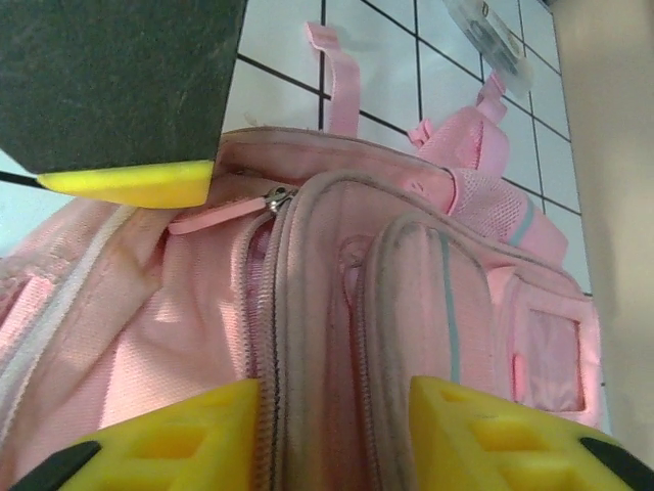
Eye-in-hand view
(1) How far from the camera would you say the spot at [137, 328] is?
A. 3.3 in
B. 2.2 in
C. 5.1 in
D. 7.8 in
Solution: C. 5.1 in
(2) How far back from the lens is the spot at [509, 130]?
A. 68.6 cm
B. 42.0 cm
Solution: B. 42.0 cm
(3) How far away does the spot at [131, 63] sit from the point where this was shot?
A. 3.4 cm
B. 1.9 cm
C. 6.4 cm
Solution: C. 6.4 cm
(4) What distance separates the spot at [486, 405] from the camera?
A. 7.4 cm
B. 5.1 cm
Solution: A. 7.4 cm
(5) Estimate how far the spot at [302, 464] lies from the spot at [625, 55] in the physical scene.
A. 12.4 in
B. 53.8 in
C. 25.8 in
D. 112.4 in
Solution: C. 25.8 in
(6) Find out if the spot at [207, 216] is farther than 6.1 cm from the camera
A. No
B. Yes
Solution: B. Yes
